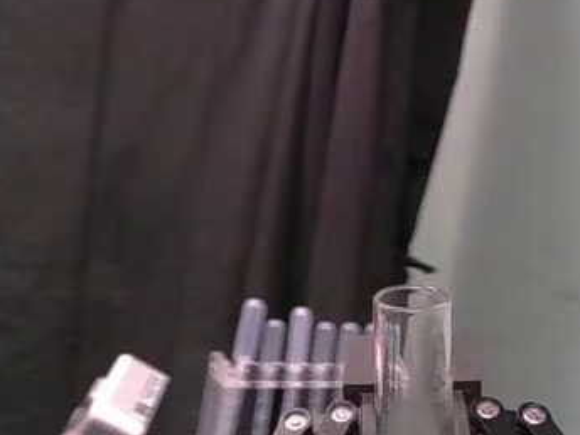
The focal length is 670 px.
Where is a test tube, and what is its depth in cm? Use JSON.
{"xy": [420, 376], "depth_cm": 14.4}
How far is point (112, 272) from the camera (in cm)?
116.6
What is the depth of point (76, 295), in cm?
115.4
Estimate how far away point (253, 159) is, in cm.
116.4
